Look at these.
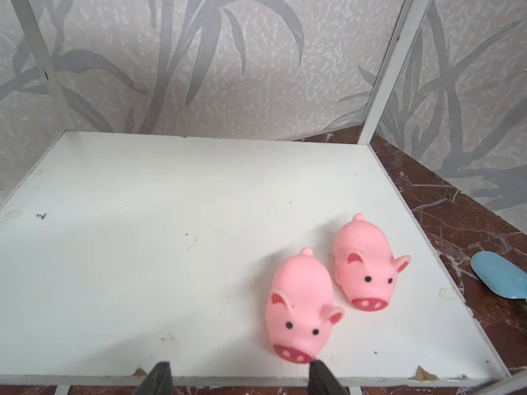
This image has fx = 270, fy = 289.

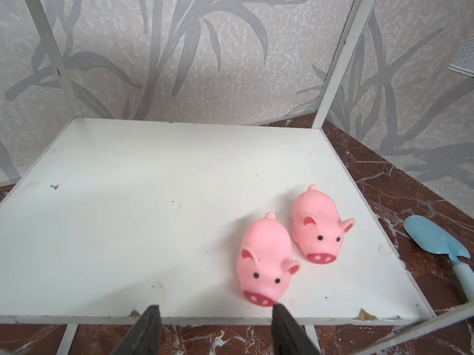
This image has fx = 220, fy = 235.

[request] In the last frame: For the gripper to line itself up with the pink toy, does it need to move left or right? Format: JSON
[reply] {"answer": "right"}
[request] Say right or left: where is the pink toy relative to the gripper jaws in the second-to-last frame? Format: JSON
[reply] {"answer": "right"}
